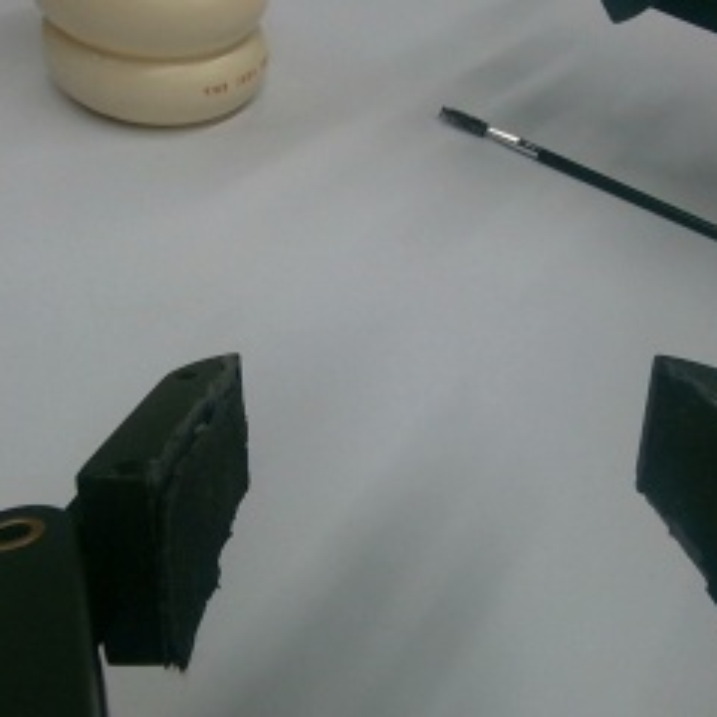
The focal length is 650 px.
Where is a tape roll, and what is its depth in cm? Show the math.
Location: (162, 94)
Edges: (53, 71), (262, 80)
Span in the image = √((262 - 53)² + (80 - 71)²) = 209 px
True span ≈ 9.1 cm
Distance from the camera = focal length × true span / span in the image = 650 × 9.1 / 209 = 28.3 cm
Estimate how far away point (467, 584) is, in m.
0.193
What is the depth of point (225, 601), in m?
0.178
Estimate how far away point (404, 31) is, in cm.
39.8
